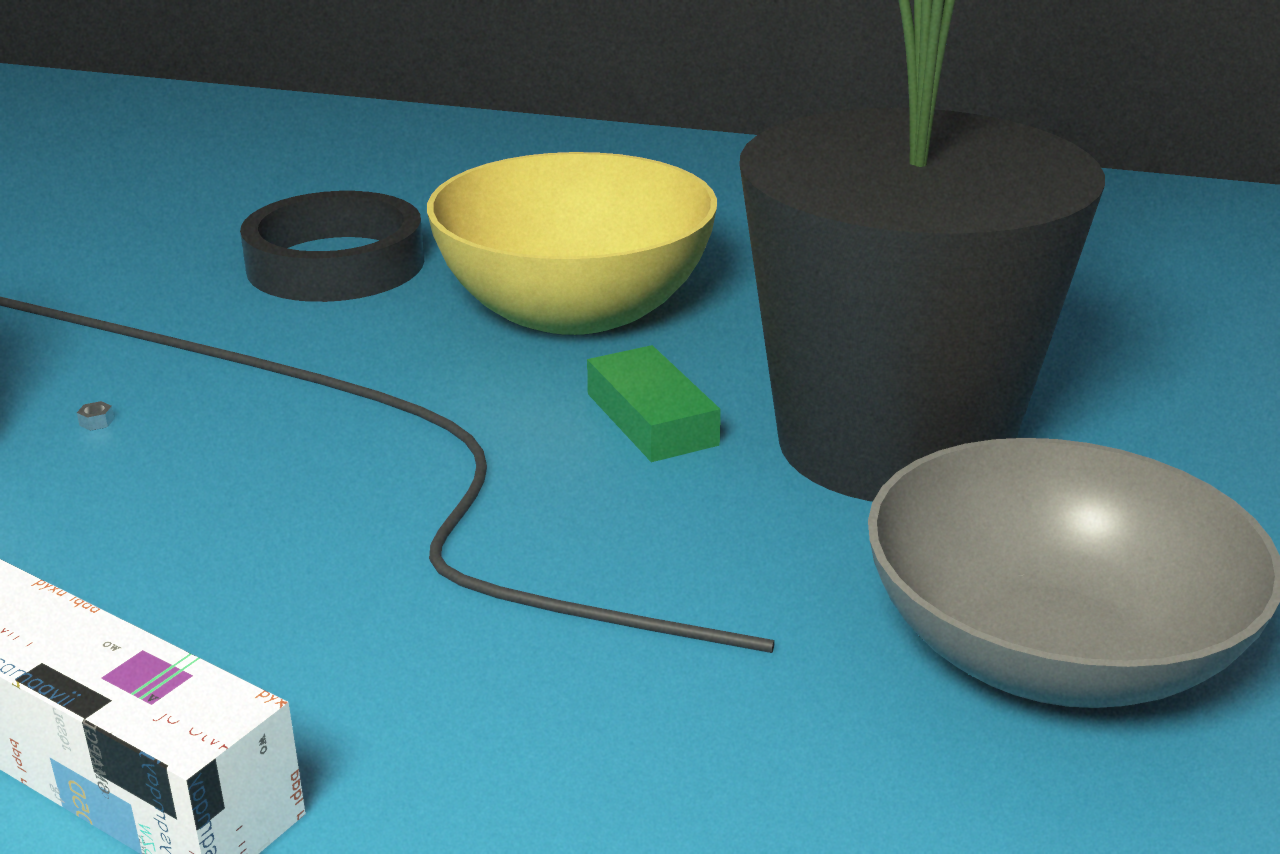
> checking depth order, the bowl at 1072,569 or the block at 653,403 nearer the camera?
the bowl
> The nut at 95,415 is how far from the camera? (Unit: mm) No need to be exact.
652 mm
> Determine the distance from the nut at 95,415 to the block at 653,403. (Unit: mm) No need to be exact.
242 mm
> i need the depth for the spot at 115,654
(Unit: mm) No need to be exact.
448 mm
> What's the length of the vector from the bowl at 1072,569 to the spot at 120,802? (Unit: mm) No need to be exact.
335 mm
